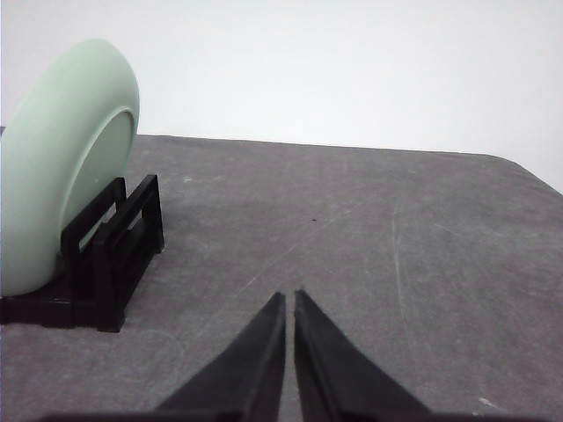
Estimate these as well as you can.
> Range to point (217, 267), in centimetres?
37.4
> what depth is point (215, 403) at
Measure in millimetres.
69
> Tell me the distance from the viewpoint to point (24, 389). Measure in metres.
0.247
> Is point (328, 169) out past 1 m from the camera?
no
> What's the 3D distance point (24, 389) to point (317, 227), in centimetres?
30.3
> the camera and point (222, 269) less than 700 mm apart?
yes
